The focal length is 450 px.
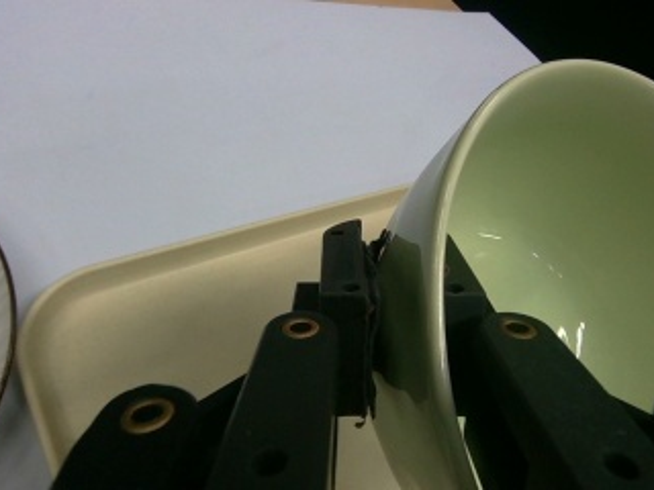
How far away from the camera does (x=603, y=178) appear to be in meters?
0.16

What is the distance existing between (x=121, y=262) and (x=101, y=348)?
3.7cm

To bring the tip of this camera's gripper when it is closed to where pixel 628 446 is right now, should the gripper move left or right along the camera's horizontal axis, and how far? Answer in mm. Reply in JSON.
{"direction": "right", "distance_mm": 21}

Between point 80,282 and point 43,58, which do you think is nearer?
point 80,282

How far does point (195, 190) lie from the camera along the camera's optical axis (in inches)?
9.81

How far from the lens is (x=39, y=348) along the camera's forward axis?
0.17 meters

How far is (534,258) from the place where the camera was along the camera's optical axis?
0.579 feet

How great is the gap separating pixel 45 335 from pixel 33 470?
0.156 ft

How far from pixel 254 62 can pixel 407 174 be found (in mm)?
145

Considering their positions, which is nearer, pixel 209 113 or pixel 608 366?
pixel 608 366

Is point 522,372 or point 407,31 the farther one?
point 407,31

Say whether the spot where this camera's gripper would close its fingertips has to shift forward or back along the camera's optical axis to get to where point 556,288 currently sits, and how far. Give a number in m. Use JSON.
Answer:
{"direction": "forward", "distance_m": 0.063}

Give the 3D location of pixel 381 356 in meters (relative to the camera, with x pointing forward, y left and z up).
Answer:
(0.089, -0.011, -0.022)

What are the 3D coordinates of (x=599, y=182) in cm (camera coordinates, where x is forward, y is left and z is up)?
(16.2, -10.2, 2.3)

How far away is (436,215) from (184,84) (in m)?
0.27

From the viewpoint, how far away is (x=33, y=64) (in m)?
0.26

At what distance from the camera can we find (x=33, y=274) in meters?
0.19

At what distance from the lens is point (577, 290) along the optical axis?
6.90 inches

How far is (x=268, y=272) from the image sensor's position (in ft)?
0.76

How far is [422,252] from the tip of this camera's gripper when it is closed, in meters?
0.03

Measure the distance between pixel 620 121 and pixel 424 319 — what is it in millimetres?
115

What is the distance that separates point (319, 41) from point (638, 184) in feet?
1.01

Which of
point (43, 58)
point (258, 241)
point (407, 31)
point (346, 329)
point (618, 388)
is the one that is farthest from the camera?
point (407, 31)

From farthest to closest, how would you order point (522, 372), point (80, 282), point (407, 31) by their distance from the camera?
point (407, 31), point (80, 282), point (522, 372)

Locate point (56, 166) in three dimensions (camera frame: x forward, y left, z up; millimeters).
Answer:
(228, 137, 40)

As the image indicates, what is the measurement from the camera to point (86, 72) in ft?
0.90

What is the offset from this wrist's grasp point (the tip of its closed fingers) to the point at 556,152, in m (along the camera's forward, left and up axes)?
(0.045, -0.070, 0.041)
